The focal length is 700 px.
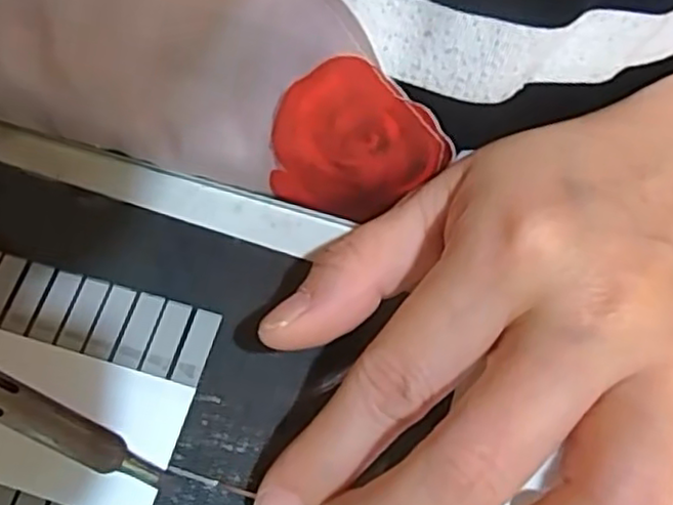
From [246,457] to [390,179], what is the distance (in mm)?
81

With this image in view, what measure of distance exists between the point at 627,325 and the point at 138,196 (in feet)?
0.446

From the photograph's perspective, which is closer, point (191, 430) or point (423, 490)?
point (423, 490)

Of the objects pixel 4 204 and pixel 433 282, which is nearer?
pixel 433 282

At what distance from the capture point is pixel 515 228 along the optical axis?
144 mm

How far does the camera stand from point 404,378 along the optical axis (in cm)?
14.8

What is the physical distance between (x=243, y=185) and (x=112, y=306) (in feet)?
0.162

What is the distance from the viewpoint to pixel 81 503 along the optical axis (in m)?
0.162

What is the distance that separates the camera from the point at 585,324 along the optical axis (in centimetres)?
13.7

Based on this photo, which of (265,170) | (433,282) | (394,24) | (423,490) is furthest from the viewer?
(265,170)

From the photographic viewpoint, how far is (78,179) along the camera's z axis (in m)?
0.204

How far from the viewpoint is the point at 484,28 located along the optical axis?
0.165 m

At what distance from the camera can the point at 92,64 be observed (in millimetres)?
174

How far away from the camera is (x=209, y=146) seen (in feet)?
0.626

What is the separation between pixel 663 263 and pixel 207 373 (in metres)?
0.110

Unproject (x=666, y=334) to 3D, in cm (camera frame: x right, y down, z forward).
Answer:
(6.5, 1.6, 14.1)

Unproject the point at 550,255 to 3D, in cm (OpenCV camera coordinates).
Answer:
(4.3, 0.1, 14.2)

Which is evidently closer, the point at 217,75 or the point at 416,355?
the point at 416,355

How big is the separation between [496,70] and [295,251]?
72 mm

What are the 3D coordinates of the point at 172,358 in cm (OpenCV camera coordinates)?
(-4.2, 2.7, 17.7)

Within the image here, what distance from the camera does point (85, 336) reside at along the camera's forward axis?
0.179m

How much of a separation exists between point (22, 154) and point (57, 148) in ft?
0.035

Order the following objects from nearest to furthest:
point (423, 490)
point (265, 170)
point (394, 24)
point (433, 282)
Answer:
point (423, 490)
point (433, 282)
point (394, 24)
point (265, 170)
